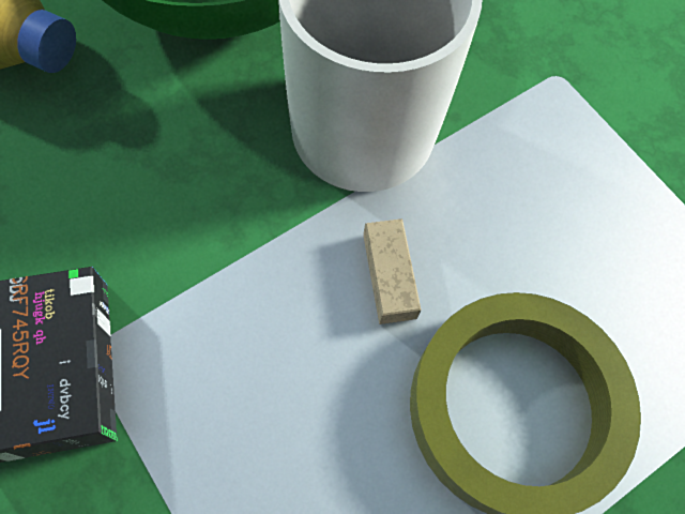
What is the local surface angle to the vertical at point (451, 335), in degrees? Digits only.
90
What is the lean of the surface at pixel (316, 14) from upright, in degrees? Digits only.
1
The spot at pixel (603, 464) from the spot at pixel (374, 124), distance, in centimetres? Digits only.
18.3
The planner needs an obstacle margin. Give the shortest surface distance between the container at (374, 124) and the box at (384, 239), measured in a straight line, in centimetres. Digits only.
2.5
